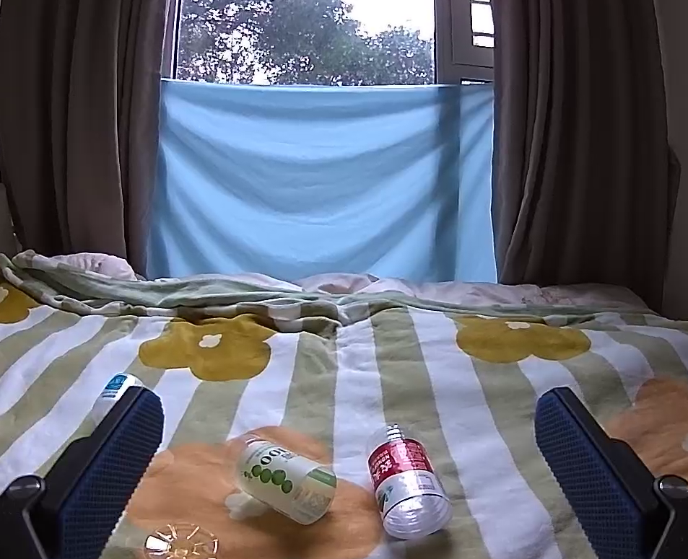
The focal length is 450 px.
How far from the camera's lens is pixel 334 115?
1268 mm

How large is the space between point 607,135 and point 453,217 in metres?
0.559

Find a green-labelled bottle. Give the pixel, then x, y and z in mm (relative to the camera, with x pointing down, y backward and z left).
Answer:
(284, 479), at (185, -378, 54)

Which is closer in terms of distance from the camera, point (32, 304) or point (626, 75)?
point (32, 304)

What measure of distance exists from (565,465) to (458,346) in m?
0.640

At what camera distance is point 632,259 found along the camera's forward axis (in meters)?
1.186

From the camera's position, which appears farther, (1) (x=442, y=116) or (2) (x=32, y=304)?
(1) (x=442, y=116)

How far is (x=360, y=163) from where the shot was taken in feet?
4.276

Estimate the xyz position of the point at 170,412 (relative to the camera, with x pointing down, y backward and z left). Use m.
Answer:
(0.187, -0.566, 0.242)

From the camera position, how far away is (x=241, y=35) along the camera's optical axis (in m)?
1.228

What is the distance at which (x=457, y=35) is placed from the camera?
4.005 ft

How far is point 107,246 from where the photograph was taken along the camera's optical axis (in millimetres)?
1137

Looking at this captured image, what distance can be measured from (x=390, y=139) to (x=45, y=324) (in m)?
1.059

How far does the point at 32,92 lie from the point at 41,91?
31 mm

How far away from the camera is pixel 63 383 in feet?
1.922

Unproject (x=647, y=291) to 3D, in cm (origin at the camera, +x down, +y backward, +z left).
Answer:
(4.7, -116.2, -95.4)

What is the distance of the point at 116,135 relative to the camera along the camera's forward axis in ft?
3.479

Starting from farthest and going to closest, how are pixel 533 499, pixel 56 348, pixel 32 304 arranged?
1. pixel 32 304
2. pixel 56 348
3. pixel 533 499

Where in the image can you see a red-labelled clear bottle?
[408,479]
